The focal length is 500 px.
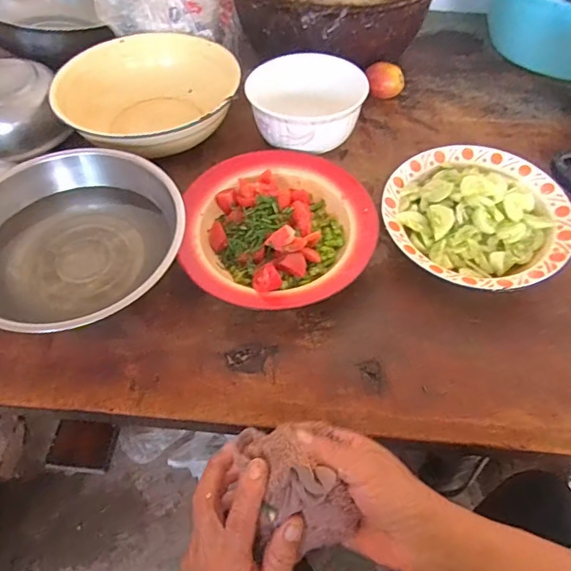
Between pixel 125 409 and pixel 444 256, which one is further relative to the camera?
pixel 444 256

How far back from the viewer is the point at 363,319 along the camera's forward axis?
54.3cm

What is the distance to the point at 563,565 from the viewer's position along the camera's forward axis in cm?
31.5

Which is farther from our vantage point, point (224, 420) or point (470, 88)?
point (470, 88)

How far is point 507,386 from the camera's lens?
1.604ft

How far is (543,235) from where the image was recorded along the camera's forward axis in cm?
57.7

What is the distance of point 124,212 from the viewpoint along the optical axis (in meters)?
0.585

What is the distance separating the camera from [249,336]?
52.3 cm

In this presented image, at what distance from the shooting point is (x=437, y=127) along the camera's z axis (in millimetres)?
724

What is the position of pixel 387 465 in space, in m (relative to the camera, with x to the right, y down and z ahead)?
(0.069, 0.123, 0.339)

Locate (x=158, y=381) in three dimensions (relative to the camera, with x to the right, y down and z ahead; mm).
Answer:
(-128, 97, 497)

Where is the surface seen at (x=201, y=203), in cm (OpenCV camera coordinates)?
(-10.1, -9.9, 59.7)

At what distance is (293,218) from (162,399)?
24.4cm

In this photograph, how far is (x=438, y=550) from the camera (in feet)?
1.042

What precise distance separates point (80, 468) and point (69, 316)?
587 mm

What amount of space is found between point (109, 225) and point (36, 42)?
391mm

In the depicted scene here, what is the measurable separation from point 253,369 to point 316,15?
0.500 meters

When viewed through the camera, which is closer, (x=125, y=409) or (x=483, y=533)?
(x=483, y=533)

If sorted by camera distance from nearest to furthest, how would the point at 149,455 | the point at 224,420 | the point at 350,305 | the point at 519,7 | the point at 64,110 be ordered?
1. the point at 224,420
2. the point at 350,305
3. the point at 64,110
4. the point at 519,7
5. the point at 149,455

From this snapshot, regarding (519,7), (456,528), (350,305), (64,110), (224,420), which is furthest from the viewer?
(519,7)

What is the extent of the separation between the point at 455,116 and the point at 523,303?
1.101 feet

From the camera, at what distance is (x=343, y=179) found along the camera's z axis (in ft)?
2.004

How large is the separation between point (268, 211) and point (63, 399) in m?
0.294
